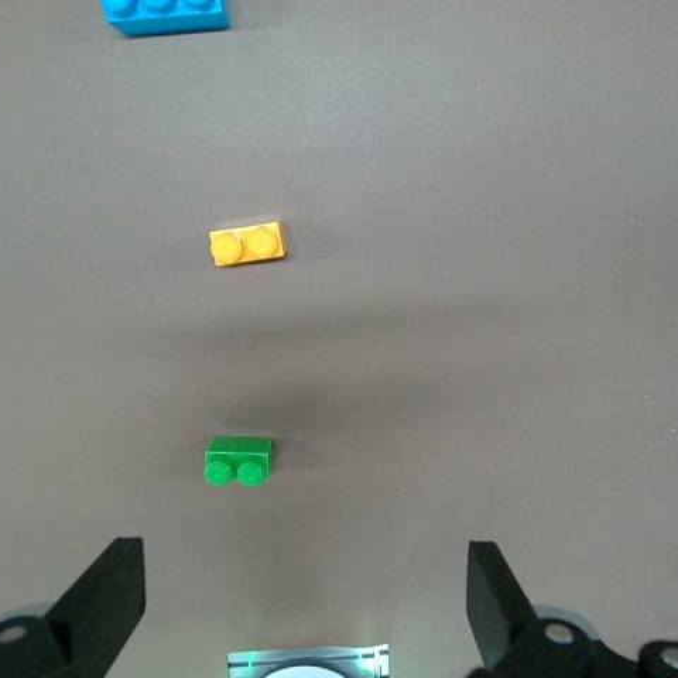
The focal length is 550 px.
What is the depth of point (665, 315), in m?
0.556
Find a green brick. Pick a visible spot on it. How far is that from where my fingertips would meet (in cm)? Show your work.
Where the fingertips would meet: pixel (309, 552), depth ≈ 16.4 cm
Green brick: pixel (238, 461), depth ≈ 53.6 cm
Ahead = object depth - fingertip depth = 53.6 - 16.4 = 37.2 cm
Right of the fingertips ≈ -9.3 cm
Down from the fingertips ≈ 5.1 cm
Straight-line distance = sqrt(ahead^2 + right^2 + down^2) = sqrt(37.2^2 + (-9.3)^2 + 5.1^2) = 38.7 cm
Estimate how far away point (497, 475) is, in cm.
59.7
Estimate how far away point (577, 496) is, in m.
0.607
